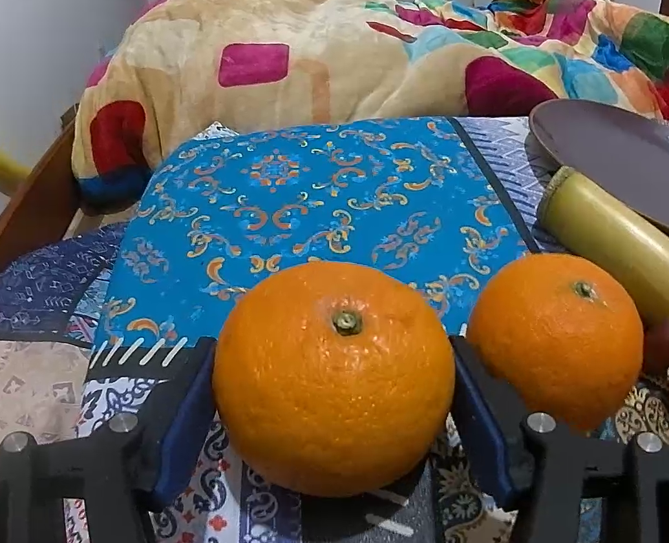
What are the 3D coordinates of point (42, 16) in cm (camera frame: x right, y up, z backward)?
(-112.7, 94.7, -96.8)

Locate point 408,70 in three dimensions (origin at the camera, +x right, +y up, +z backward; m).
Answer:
(0.092, 0.247, -0.440)

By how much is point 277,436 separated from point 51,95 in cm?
168.3

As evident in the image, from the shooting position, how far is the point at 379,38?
1.577 ft

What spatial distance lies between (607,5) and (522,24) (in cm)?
30.4

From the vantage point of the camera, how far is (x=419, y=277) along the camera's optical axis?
0.17 m

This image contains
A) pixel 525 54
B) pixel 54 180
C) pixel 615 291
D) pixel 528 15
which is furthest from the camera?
pixel 528 15

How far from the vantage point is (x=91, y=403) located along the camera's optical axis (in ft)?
0.42

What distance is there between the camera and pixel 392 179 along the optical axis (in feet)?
0.73

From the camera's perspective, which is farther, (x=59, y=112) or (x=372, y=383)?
(x=59, y=112)

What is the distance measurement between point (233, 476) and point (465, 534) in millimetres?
73

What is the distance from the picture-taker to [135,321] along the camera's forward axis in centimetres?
15.6

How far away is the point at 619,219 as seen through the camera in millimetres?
148

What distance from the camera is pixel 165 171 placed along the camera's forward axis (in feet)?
0.81

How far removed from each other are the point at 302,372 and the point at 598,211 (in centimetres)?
15.8

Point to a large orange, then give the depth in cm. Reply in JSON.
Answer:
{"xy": [332, 381], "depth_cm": 7.9}

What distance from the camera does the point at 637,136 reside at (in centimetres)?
25.2

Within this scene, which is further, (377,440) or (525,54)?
(525,54)
